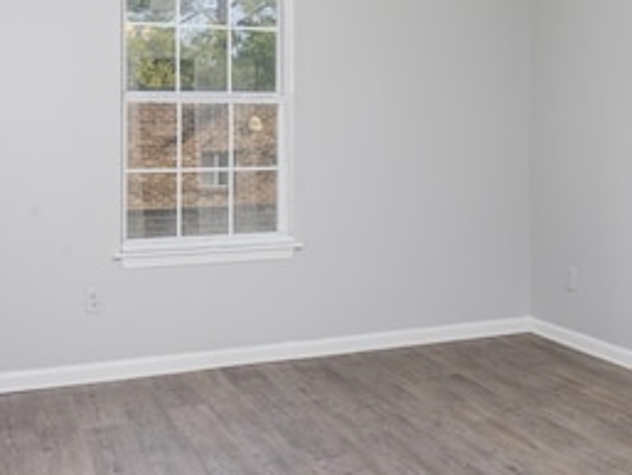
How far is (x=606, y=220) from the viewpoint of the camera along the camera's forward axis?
4210 millimetres

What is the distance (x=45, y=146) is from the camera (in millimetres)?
3618

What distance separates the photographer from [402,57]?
4.33 metres

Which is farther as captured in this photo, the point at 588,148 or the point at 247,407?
the point at 588,148

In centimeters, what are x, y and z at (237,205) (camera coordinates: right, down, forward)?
(-44, -19, 418)

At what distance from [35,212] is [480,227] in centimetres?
260

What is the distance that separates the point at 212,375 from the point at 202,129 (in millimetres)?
1299

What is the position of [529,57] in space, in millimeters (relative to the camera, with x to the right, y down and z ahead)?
(1342, -1142, 4659)

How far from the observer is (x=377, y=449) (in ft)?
10.1

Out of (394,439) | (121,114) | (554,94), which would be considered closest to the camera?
(394,439)

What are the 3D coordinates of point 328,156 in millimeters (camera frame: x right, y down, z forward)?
(65, -472, 4220)

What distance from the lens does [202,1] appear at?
3.97 m

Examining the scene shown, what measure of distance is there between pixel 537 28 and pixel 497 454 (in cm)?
271

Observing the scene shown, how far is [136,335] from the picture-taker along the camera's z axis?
391 cm

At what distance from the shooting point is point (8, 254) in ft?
11.9

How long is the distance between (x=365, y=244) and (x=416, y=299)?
0.48m

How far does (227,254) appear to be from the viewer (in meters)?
4.06

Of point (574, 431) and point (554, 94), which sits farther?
point (554, 94)

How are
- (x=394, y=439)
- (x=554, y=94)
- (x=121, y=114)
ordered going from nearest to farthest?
(x=394, y=439), (x=121, y=114), (x=554, y=94)

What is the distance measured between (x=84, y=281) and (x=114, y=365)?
456 mm

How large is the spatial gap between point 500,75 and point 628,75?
0.83 metres

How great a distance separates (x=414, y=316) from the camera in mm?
4558
